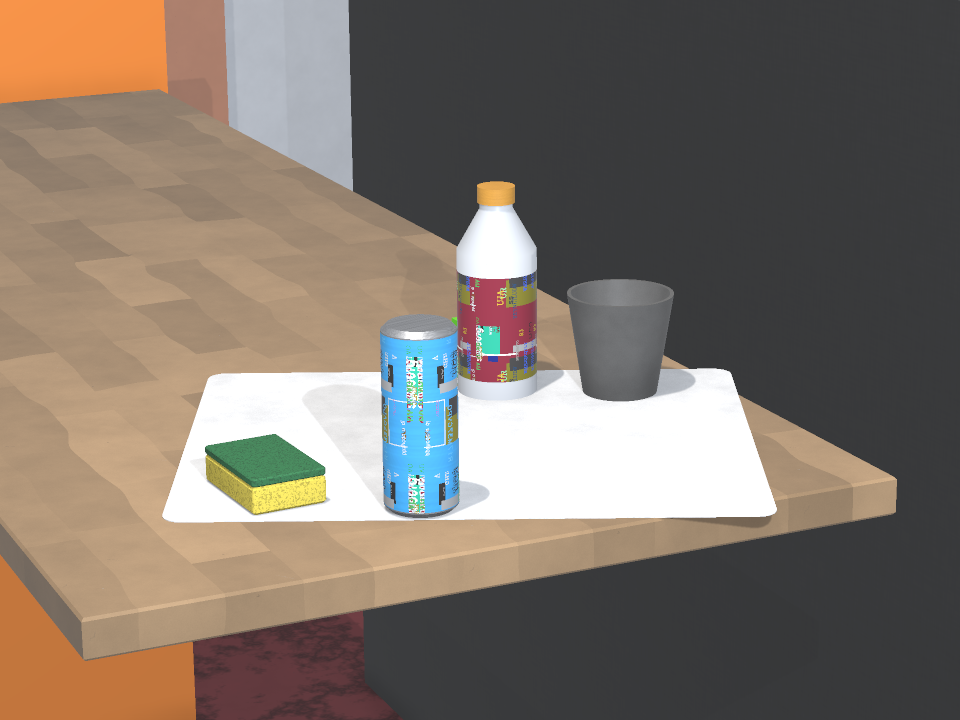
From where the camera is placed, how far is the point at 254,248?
249.2 cm

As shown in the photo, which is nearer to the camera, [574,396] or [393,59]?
[574,396]

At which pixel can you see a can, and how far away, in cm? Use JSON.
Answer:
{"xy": [420, 415], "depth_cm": 172.7}

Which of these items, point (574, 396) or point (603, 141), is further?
point (603, 141)

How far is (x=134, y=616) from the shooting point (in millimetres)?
1600

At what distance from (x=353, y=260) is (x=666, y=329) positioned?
0.521 metres

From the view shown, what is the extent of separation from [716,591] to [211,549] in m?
1.080

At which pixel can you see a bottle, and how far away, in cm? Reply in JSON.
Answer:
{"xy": [496, 300], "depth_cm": 198.5}

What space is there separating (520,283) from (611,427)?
0.139m

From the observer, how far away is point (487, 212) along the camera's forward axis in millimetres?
1985

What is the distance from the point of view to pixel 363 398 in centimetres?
201.7

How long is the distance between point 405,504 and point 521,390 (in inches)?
11.34

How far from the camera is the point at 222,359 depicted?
2127 mm

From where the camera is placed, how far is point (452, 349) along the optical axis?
5.669 feet

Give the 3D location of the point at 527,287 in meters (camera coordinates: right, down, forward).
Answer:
(0.037, -0.057, 1.993)

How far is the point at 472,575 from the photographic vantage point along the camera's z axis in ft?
5.571

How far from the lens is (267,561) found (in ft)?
5.505

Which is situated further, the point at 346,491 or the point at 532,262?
the point at 532,262

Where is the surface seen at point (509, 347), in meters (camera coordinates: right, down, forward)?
(0.023, -0.010, 1.997)
